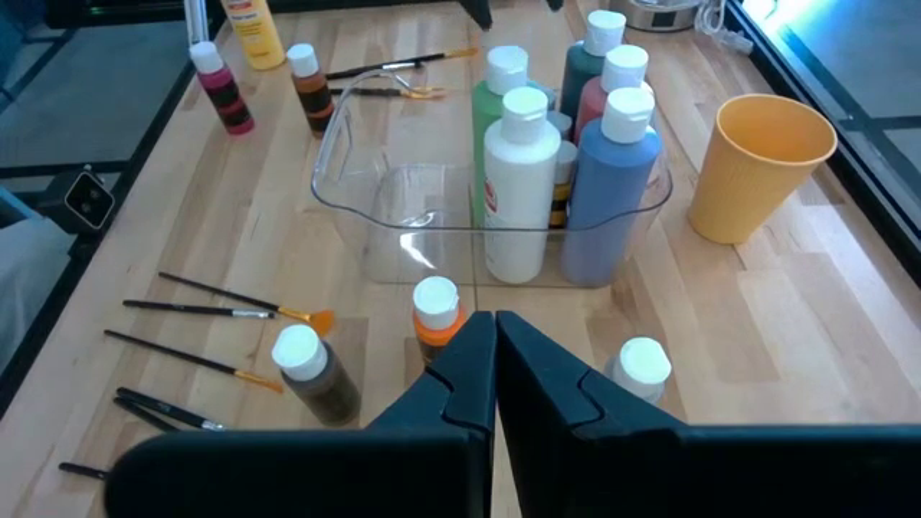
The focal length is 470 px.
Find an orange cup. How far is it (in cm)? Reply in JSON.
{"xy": [774, 137], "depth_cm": 37.4}
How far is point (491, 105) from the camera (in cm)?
31.7
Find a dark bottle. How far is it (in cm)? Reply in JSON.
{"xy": [314, 374], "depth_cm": 26.7}
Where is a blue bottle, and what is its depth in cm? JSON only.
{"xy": [619, 143], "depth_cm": 28.0}
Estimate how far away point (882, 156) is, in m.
0.444
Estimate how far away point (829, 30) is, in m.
2.003
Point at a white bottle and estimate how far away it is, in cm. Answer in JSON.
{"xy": [523, 137], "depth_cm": 28.0}
